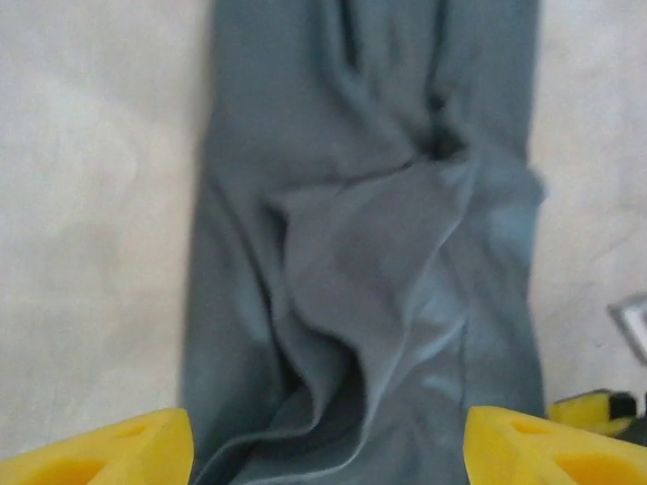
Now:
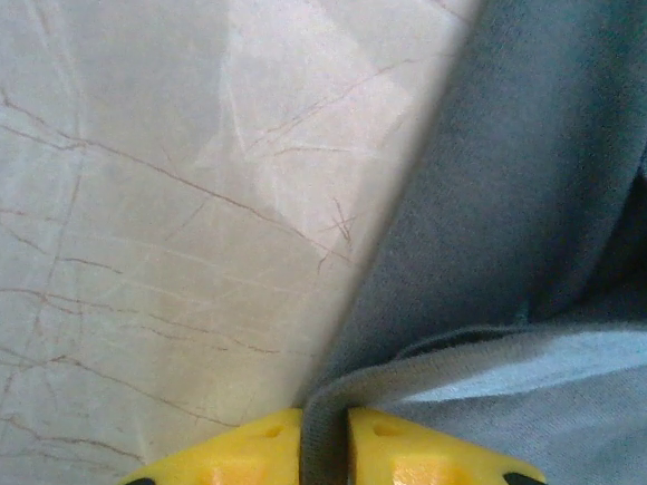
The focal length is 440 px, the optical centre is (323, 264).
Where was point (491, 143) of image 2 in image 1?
[212, 330]
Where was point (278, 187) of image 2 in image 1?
[130, 372]
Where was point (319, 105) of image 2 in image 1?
[138, 340]
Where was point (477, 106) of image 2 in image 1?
[201, 319]
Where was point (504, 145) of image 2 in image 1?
[218, 329]
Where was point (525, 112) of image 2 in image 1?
[223, 314]
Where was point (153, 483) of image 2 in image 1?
on the gripper
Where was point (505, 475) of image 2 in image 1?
on the gripper
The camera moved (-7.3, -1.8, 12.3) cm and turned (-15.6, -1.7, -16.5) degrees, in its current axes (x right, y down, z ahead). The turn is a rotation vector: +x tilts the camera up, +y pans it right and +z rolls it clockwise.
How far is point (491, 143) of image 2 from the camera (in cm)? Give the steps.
Match in image 1: (212, 330)
Lens distortion: small
Without the rotation = (212, 330) rotated by (15.6, 1.7, 16.5) degrees = (228, 179)
Disparity in x = 228 - 491 = -263 px
Pixels from centre = 228 - 323 = -95 px
Depth = (focal length × move right - pixels from centre × move ahead) / disparity = (440 × (-7.3) - (-95) × 12.3) / (-263) = (-3212 - (-1168.5)) / (-263) = -2043.5 / (-263) = 7.8 cm
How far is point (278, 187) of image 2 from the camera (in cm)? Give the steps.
Match in image 1: (130, 372)
Lens distortion: small
Without the rotation = (130, 372) rotated by (15.6, 1.7, 16.5) degrees = (142, 196)
Disparity in x = 142 - 278 = -136 px
Pixels from centre = 142 - 323 = -181 px
Depth = (focal length × move right - pixels from centre × move ahead) / disparity = (440 × (-7.3) - (-181) × 12.3) / (-136) = (-3212 - (-2226.3)) / (-136) = -985.7 / (-136) = 7.2 cm
